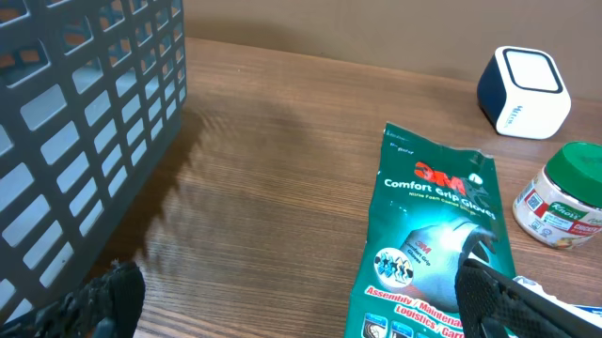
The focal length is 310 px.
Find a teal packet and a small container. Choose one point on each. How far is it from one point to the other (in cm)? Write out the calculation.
Teal packet: at (435, 217), depth ≈ 27.9 cm
Small container: at (557, 207), depth ≈ 27.3 cm
Offset across the image ≈ 10.9 cm
Depth offset = 27.9 - 27.3 = 0.6 cm
Total distance = √(offset across the image² + depth offset²) = √(10.9² + 0.6²) = 10.9 cm
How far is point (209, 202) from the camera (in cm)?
30.1
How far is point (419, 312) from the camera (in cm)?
21.7
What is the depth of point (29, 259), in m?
0.170
